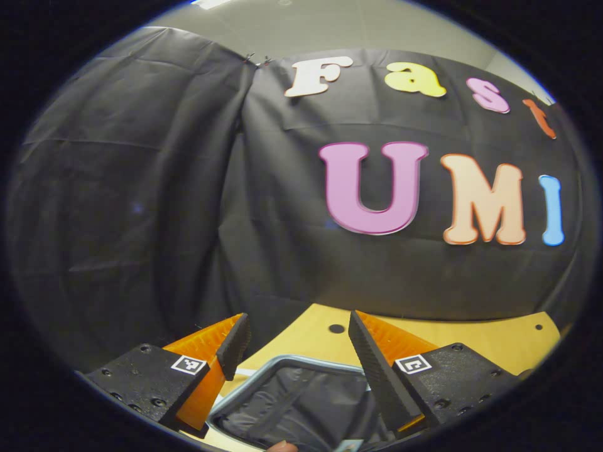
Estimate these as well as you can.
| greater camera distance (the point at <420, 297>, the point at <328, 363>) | the point at <420, 297> |
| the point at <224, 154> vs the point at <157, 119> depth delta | 28.5 cm |
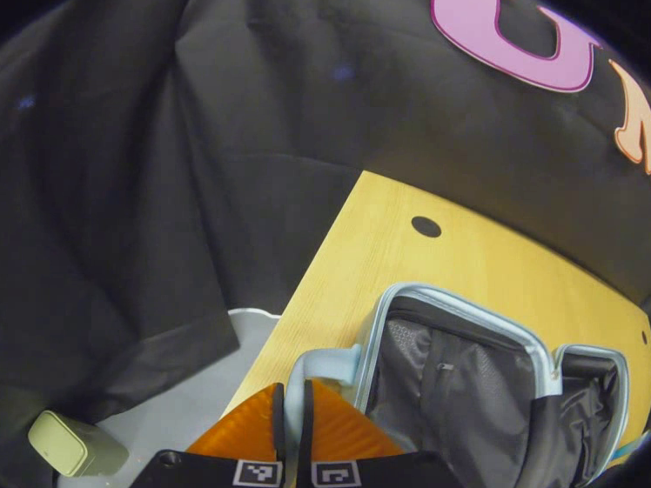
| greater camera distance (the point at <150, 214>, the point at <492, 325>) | the point at <150, 214> |
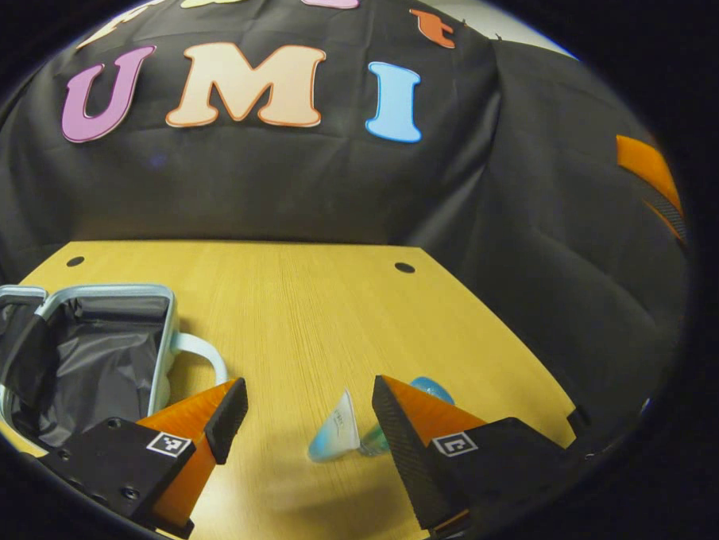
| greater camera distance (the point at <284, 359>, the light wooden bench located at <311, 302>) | the light wooden bench located at <311, 302> |
